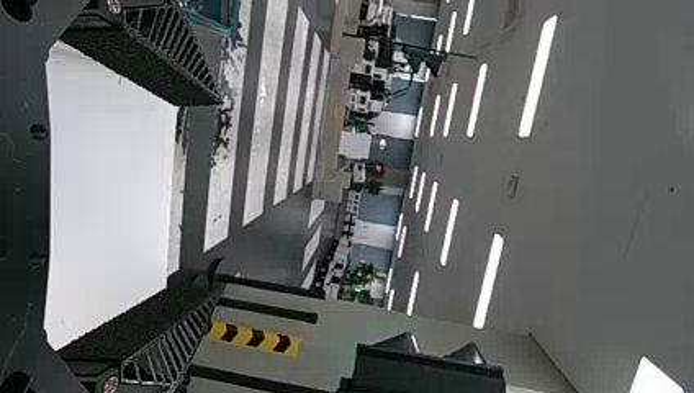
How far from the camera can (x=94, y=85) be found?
43.4 centimetres

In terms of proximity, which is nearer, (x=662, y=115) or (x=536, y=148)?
(x=662, y=115)

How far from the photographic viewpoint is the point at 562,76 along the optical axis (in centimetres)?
333.9

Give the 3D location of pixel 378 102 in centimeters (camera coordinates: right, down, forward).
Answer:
(86.2, -252.2, 967.5)

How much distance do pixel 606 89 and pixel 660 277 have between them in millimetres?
1468

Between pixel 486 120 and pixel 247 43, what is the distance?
13.206ft

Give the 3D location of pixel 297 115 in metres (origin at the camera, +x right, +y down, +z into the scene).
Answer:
(-0.641, -1.016, 4.539)

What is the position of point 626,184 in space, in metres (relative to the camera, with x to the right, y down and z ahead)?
(1.788, -0.068, 2.254)

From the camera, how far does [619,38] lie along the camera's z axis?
2577mm

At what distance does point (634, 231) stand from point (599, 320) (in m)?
0.62

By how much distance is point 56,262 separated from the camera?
421 mm

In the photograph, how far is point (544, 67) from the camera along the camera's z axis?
3.72 metres

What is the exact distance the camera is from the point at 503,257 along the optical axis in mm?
3968

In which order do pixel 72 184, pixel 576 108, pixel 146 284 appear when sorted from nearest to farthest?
pixel 72 184, pixel 146 284, pixel 576 108

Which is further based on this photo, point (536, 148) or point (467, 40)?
point (467, 40)

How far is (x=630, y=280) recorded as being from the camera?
207.7 cm

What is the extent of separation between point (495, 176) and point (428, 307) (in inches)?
140.26

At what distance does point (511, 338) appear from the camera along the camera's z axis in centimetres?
298.3

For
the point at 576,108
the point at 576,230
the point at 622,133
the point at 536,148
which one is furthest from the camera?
the point at 536,148

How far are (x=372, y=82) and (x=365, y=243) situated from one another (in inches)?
292.20

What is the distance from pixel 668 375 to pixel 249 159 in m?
3.06

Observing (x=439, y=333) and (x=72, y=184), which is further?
(x=439, y=333)

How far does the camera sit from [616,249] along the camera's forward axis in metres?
2.24
